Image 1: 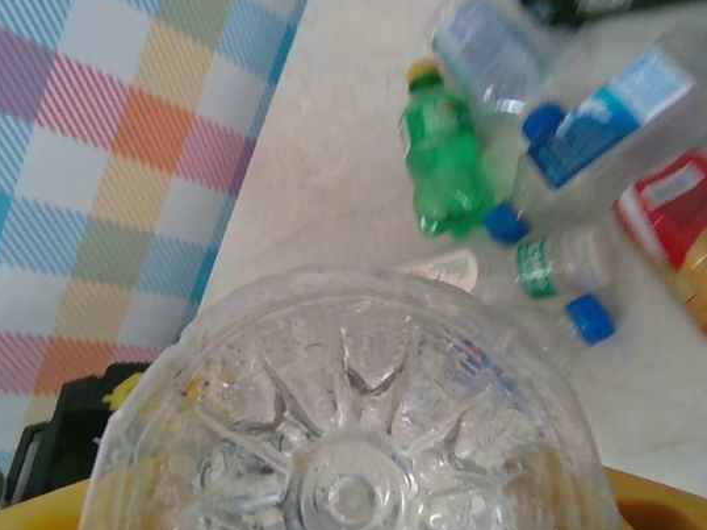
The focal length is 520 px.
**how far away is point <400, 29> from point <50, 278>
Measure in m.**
0.523 m

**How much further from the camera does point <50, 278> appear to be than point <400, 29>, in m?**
0.103 m

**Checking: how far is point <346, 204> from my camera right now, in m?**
0.553 m

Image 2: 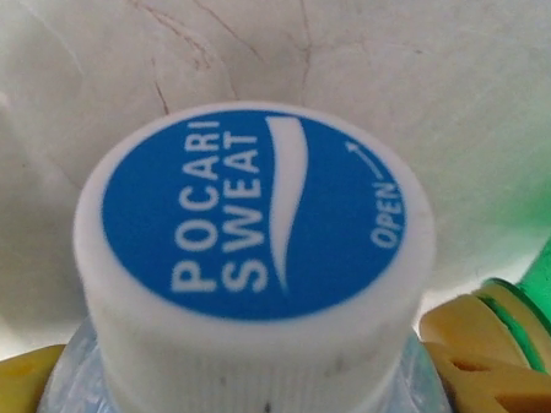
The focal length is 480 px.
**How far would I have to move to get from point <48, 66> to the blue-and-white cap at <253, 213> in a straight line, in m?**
0.034 m

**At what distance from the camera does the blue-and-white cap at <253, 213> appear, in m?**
0.055 m

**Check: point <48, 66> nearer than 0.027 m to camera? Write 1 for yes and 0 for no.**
0

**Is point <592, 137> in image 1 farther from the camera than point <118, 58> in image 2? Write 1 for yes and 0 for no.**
1

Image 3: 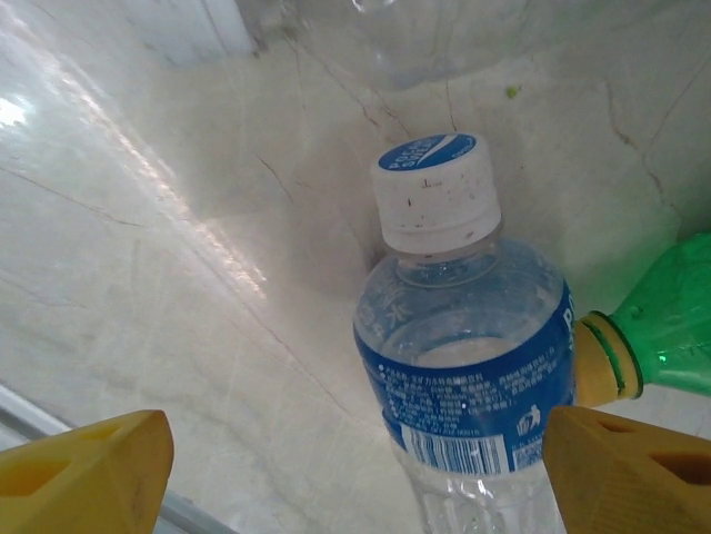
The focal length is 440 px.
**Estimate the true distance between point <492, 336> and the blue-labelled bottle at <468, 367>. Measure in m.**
0.009 m

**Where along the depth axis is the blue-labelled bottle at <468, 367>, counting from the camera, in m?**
0.104 m

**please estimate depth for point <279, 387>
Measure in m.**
0.179 m

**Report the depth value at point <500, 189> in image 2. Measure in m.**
0.121 m

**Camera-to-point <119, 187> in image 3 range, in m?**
0.134 m

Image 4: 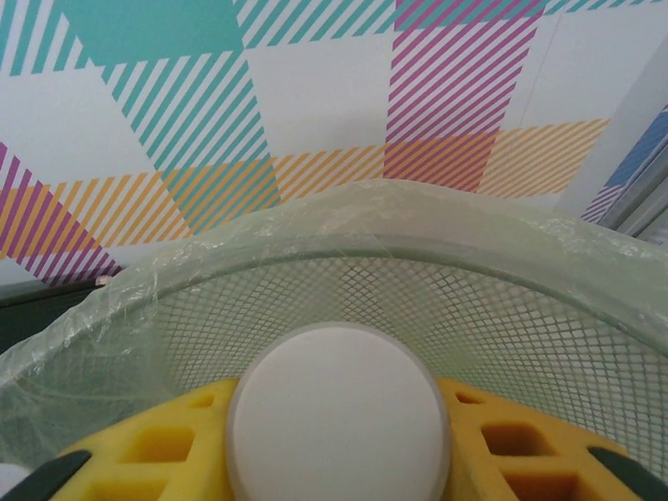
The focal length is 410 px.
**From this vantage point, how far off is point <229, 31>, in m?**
0.227 m

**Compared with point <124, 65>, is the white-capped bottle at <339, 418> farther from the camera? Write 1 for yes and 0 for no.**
0

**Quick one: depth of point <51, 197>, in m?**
0.321 m

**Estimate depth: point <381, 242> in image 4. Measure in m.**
0.124 m

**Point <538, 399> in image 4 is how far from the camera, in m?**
0.149 m

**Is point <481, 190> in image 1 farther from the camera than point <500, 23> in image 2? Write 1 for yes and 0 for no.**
1

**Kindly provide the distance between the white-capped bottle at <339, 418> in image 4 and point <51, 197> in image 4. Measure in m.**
0.343 m

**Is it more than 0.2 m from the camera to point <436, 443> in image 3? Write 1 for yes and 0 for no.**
0

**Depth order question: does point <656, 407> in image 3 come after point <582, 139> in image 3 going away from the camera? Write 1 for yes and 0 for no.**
1

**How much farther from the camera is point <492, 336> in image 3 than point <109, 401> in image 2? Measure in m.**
0.042 m

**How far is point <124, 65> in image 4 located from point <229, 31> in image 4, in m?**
0.065 m

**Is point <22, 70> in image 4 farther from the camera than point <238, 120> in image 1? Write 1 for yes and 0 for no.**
0

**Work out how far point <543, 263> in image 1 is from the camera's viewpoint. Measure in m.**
0.330 m

